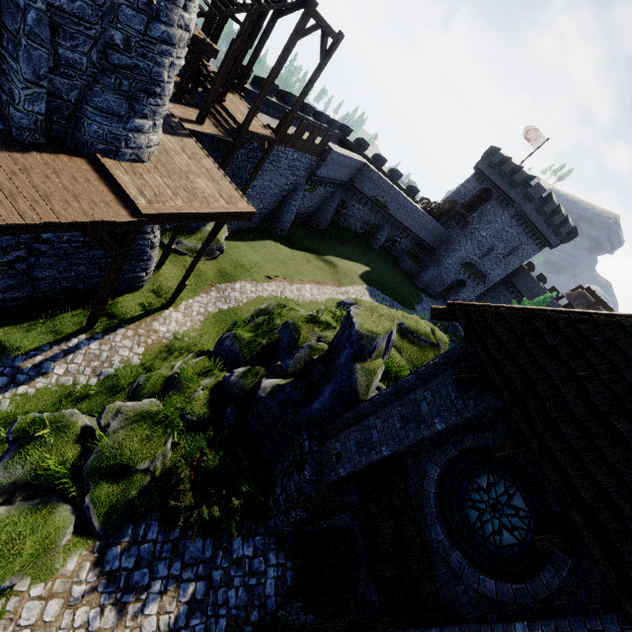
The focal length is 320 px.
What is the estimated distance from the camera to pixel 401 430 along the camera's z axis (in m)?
7.06

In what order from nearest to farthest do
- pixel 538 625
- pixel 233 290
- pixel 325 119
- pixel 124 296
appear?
pixel 538 625 → pixel 124 296 → pixel 233 290 → pixel 325 119

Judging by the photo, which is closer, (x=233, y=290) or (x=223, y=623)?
(x=223, y=623)

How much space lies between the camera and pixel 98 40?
293 inches

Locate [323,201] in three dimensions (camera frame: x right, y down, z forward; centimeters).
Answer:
(83, -1285, 3559)

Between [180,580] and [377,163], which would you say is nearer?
[180,580]

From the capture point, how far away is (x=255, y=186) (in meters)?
23.7

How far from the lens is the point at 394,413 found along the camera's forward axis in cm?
736

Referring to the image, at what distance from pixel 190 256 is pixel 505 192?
36906mm

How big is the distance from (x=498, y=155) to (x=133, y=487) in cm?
4821

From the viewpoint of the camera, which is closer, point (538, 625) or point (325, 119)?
point (538, 625)

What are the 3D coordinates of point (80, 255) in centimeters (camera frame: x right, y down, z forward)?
(-831, -214, 1116)

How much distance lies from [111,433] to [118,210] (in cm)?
584

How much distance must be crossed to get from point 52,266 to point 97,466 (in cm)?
715

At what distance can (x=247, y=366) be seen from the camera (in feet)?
34.2

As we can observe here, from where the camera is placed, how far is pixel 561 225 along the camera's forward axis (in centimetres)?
3819

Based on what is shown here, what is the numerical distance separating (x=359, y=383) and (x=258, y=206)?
842 inches

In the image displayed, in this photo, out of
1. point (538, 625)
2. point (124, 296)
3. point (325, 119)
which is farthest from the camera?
point (325, 119)

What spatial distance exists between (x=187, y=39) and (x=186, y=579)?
1389 centimetres

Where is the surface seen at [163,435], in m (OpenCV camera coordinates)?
(-4.11, 3.23, 8.51)

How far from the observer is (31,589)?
6059mm

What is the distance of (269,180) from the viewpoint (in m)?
24.4

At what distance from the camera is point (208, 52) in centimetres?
1097
